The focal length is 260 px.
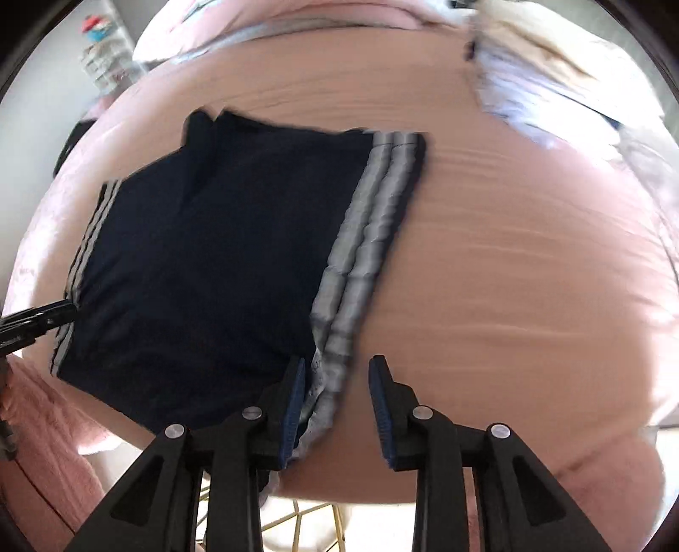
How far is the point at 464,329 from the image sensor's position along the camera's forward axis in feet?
0.445

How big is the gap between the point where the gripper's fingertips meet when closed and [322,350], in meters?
0.016

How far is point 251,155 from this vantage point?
194 millimetres

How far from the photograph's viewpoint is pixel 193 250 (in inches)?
6.67

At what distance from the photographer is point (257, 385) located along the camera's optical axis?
13.7 cm

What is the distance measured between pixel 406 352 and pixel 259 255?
0.105m

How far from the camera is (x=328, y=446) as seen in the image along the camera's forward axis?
127 millimetres

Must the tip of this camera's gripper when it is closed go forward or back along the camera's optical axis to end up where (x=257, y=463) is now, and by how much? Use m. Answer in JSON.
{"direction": "back", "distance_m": 0.065}

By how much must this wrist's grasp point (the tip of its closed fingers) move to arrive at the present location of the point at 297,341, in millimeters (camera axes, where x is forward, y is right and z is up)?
(12, -24, 11)

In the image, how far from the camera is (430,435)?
6.7cm

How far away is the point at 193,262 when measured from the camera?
16.6 cm

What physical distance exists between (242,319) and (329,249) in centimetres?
6.7

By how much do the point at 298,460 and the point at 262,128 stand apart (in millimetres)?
273

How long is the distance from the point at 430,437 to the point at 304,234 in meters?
0.132

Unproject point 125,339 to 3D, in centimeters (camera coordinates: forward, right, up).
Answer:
(15.5, -17.0, -3.6)

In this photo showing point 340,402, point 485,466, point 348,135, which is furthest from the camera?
point 348,135

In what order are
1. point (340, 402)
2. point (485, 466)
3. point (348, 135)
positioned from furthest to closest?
point (348, 135) → point (340, 402) → point (485, 466)

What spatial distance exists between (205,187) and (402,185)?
162mm

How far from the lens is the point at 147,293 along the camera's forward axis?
0.166 metres

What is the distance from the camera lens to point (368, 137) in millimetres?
182

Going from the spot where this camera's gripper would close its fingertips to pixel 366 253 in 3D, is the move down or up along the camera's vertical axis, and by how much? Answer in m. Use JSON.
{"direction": "up", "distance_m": 0.060}

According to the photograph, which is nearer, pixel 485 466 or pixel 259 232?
pixel 485 466

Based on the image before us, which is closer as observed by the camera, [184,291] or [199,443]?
[199,443]

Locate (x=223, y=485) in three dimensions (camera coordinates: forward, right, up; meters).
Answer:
(0.046, -0.028, -0.046)

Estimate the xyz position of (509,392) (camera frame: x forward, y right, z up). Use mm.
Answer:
(121, 98, -56)

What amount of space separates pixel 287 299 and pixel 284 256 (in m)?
0.028
